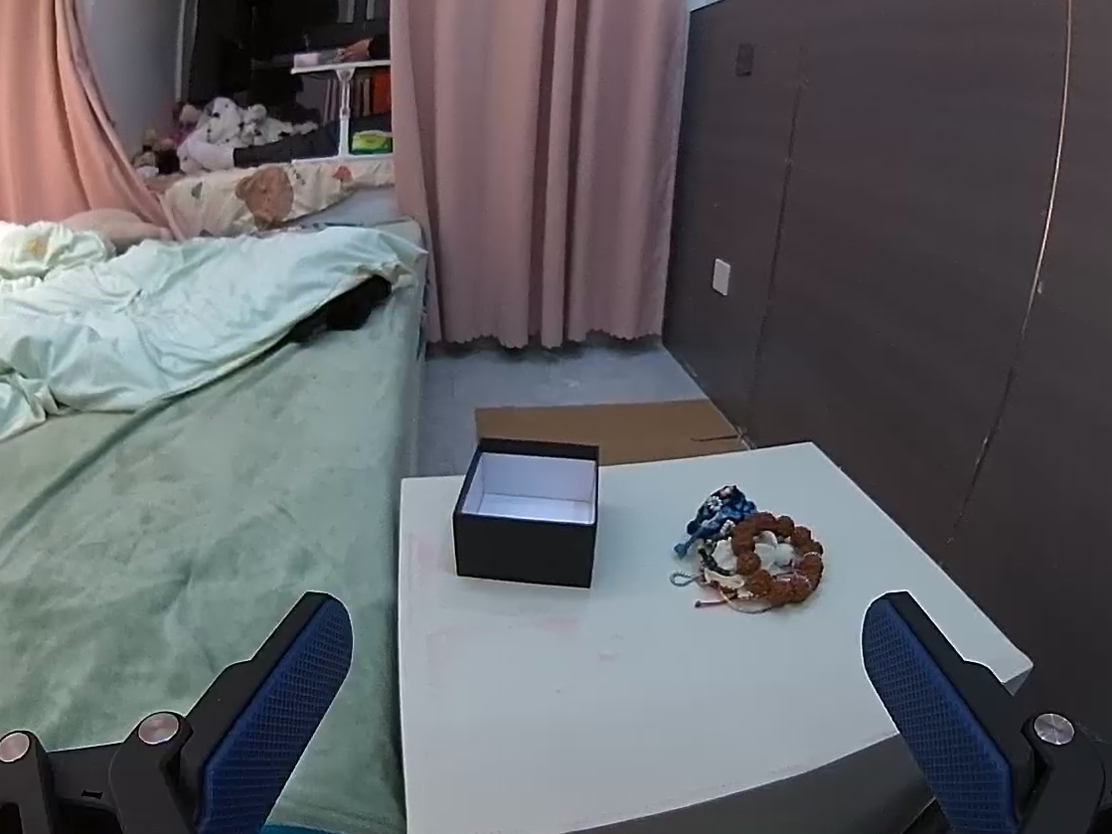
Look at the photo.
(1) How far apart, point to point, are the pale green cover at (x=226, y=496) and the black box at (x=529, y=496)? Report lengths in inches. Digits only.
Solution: 11.7
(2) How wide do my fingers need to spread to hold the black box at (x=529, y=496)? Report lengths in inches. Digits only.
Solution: 4.2
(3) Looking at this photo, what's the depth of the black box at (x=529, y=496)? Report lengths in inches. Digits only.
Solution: 18.4
